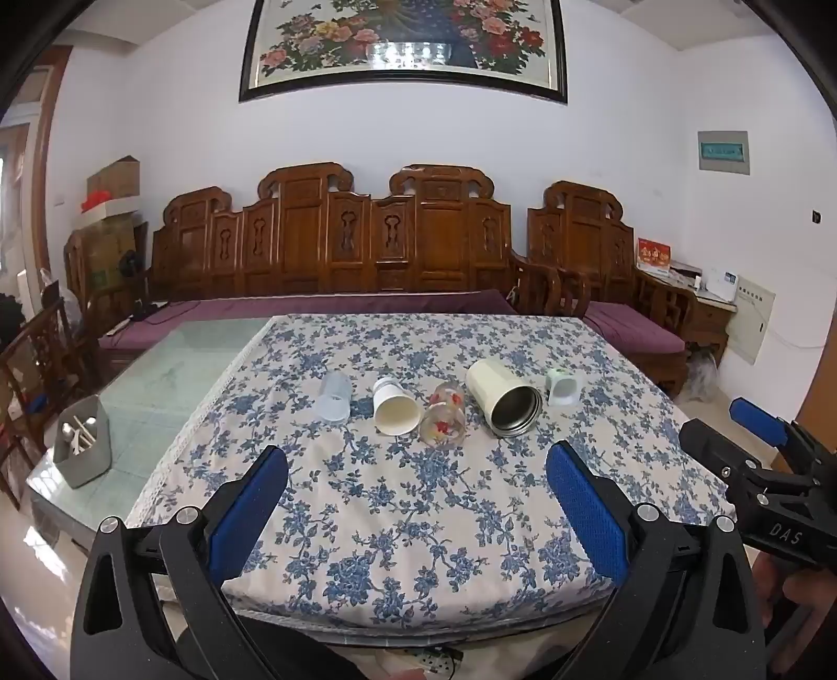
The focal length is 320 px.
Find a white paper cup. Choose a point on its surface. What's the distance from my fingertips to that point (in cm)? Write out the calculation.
Where the fingertips would meet: at (417, 439), depth ≈ 13.1 cm
White paper cup: at (395, 408), depth ≈ 46.8 cm
Forward = object depth - fingertip depth = 46.8 - 13.1 = 33.7 cm
Right of the fingertips ≈ -3.2 cm
Down from the fingertips ≈ 4.4 cm
Straight-line distance = √(forward² + right² + down²) = √(33.7² + (-3.2)² + 4.4²) = 34.1 cm
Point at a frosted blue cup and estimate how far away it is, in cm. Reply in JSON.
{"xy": [335, 396], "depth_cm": 48.5}
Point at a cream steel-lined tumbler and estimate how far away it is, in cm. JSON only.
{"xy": [505, 396], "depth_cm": 48.1}
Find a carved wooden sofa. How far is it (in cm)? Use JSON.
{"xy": [335, 246], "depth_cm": 148.9}
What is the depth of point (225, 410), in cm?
49.7
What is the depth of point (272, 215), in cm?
143.0
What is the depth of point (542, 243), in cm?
152.3
